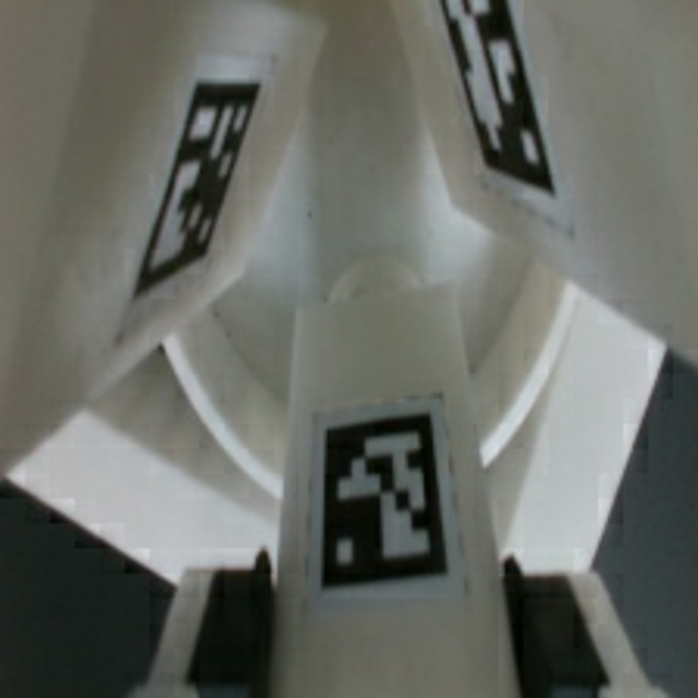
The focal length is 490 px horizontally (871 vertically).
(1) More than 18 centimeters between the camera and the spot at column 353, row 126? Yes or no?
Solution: no
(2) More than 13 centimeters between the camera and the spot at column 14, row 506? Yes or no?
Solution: yes
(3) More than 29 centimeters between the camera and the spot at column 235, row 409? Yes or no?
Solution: no
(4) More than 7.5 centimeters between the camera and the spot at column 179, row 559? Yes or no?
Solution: yes
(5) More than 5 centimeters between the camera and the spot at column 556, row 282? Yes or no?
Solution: yes
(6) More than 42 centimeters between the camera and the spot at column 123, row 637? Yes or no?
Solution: no
